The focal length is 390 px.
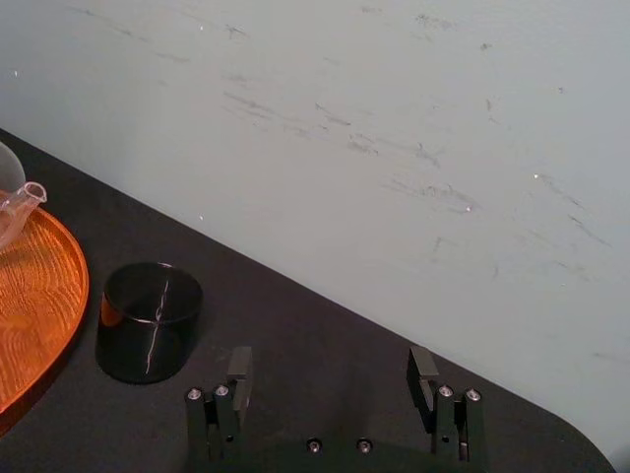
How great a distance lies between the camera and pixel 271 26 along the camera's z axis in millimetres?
367

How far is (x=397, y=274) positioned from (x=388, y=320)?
0.058 metres

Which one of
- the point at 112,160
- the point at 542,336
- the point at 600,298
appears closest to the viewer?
the point at 600,298

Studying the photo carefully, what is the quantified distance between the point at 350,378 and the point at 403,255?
0.137m

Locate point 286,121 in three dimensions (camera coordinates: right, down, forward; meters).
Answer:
(-0.031, -0.123, 0.394)

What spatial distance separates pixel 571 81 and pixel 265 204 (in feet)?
0.995

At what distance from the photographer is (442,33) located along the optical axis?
0.324 m

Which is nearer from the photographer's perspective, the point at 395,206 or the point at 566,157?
the point at 566,157

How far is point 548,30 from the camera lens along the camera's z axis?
30.1 centimetres

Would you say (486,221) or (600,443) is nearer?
(486,221)

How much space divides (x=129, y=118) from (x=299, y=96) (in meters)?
0.217

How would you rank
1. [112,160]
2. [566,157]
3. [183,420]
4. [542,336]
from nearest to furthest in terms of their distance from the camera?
1. [183,420]
2. [566,157]
3. [542,336]
4. [112,160]

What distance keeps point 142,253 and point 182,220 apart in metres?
0.095

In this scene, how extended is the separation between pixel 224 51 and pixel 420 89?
0.199 meters

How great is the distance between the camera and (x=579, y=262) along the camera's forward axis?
35.4 cm

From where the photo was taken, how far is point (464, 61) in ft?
1.072

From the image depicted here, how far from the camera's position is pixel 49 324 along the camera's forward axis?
27.5 cm

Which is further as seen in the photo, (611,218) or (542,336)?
(542,336)

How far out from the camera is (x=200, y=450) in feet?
0.454

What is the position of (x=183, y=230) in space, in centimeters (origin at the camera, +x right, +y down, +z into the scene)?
(-15.8, -1.5, 45.6)

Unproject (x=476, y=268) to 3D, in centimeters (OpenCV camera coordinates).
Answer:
(15.9, 2.6, 38.4)

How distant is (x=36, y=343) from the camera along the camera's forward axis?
25.9cm

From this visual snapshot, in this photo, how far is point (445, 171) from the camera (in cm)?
36.2
